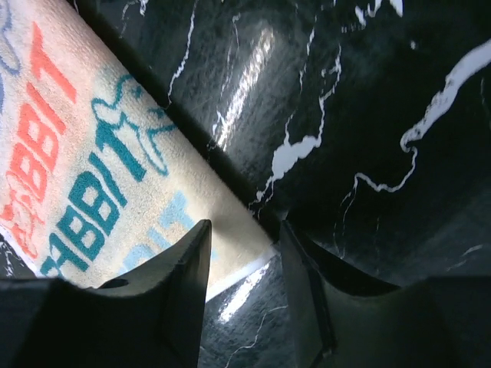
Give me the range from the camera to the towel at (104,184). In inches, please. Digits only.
8
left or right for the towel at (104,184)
left
